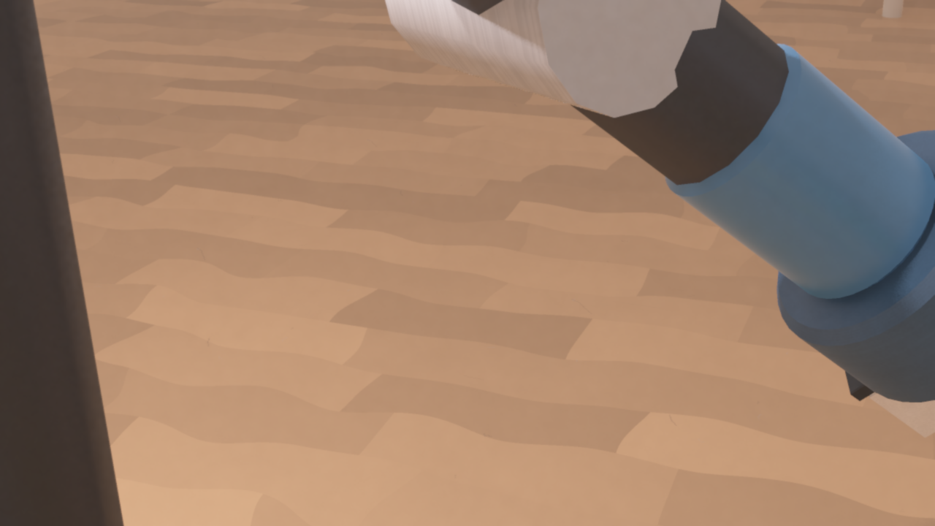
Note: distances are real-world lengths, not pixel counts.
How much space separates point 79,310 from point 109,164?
107.0cm

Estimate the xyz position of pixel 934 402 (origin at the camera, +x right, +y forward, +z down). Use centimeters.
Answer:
(16.4, 41.1, 4.9)

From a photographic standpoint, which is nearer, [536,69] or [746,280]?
[536,69]

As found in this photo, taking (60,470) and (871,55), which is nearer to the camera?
(60,470)

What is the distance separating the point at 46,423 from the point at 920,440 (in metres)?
0.607

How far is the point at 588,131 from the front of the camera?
124.8 cm

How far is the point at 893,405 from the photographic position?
1.354 ft

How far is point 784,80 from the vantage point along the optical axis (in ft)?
1.089

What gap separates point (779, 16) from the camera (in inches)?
70.48

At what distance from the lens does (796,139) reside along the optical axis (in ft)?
1.083

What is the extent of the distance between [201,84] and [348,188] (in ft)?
1.550

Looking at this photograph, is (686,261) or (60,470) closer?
(60,470)

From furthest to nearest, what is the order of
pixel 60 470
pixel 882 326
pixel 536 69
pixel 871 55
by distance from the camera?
1. pixel 871 55
2. pixel 882 326
3. pixel 536 69
4. pixel 60 470

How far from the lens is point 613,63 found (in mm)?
302

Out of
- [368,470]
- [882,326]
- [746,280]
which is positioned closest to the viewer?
[882,326]

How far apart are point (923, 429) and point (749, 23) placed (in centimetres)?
17.4

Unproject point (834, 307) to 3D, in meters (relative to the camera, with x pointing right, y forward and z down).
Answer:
(0.116, 0.369, 0.014)

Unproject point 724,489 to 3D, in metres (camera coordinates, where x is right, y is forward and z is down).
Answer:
(0.137, 0.624, 0.121)

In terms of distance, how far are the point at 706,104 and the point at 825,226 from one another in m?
0.055

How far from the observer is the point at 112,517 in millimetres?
169

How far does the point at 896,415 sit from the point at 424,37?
0.719 ft

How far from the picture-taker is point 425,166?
114.9 cm

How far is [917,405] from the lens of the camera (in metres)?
0.412
